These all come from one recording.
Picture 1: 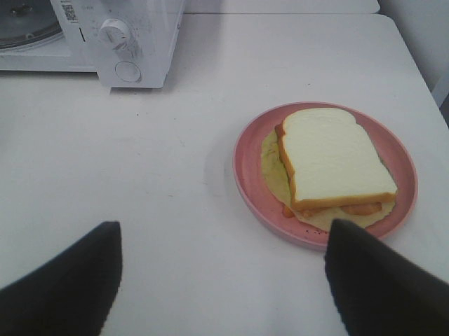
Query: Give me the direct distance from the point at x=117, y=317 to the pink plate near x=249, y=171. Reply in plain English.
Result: ~0.210 m
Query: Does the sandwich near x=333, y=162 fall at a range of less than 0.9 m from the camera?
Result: yes
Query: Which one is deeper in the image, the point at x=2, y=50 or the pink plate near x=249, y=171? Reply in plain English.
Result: That would be the point at x=2, y=50.
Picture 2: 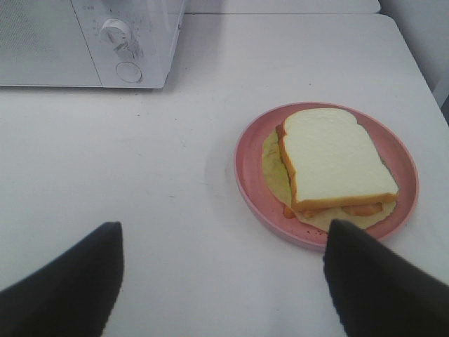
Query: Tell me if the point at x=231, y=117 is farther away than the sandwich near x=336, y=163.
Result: yes
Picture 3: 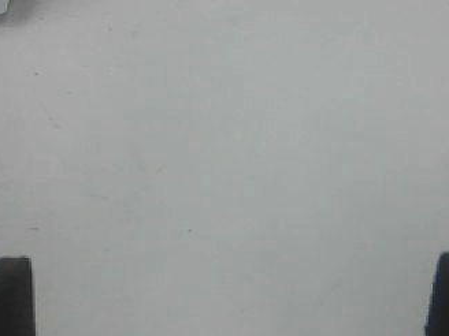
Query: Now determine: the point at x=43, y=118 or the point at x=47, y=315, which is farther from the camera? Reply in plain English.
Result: The point at x=43, y=118 is the farther one.
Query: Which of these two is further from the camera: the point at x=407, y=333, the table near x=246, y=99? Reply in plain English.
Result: The table near x=246, y=99 is further.
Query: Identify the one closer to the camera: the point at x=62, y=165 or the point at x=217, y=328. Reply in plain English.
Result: The point at x=217, y=328 is closest.
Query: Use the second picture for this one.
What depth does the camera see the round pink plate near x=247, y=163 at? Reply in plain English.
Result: Maybe 0.435 m.
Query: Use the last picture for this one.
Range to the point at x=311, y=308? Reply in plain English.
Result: It's about 0.383 m away.
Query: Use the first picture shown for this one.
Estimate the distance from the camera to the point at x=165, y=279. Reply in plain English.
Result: Somewhere near 0.358 m.
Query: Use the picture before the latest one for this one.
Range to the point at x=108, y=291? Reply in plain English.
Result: The depth is 0.105 m.
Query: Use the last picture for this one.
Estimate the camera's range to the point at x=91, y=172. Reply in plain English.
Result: Around 0.440 m.
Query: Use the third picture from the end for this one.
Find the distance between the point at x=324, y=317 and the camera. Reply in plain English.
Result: Somewhere near 0.332 m.
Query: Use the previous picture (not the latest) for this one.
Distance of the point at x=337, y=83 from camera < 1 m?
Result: yes
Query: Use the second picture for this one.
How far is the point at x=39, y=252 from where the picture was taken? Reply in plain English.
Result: About 0.380 m from the camera.
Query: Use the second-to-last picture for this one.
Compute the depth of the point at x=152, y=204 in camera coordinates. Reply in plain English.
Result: Roughly 0.415 m.
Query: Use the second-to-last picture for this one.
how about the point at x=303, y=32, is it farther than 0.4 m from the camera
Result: yes
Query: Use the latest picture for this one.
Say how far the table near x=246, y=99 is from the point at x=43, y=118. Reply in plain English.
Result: They're about 0.141 m apart.
